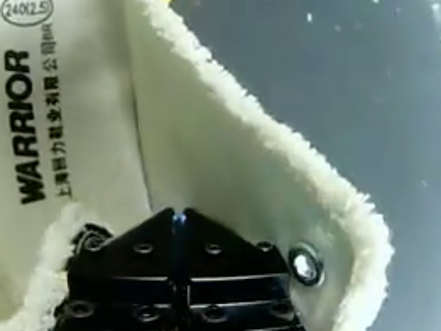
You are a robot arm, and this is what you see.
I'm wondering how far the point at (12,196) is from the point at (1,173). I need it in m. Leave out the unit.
0.009
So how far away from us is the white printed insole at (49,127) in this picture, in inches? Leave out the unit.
4.2
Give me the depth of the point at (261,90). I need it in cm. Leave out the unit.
16.1
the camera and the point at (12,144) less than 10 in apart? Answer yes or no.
Yes.
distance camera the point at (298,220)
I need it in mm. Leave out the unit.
80
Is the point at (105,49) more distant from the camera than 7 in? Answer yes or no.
No.
